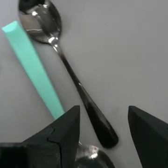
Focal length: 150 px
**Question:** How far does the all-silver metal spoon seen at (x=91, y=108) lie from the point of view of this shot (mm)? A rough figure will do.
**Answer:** 139

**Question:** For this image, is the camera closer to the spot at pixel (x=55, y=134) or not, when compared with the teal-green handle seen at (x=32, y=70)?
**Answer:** Yep

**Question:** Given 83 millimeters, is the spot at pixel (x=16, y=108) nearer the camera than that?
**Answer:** Nope

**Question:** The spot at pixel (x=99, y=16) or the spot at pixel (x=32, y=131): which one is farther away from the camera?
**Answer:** spot at pixel (x=99, y=16)

